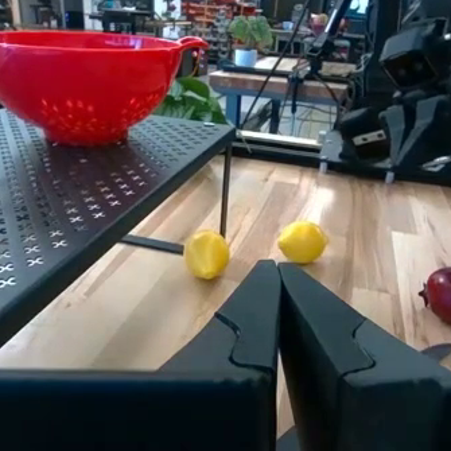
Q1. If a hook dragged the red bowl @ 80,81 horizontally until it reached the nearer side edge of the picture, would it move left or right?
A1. left

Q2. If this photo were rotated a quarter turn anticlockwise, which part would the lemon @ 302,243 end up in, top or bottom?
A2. top

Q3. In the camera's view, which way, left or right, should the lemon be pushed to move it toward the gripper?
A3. left

